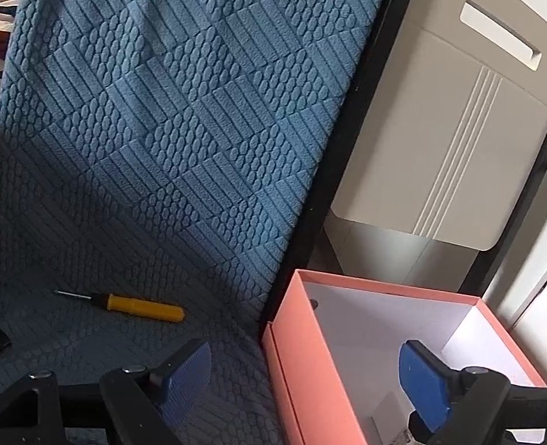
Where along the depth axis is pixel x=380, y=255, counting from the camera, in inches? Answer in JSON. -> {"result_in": 45}
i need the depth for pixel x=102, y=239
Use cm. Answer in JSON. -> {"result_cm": 45}
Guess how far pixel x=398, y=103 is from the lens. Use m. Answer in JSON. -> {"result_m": 0.44}
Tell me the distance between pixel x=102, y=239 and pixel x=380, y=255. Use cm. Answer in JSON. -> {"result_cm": 84}
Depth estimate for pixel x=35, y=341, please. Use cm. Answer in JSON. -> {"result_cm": 39}
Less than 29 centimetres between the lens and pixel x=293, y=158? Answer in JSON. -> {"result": false}
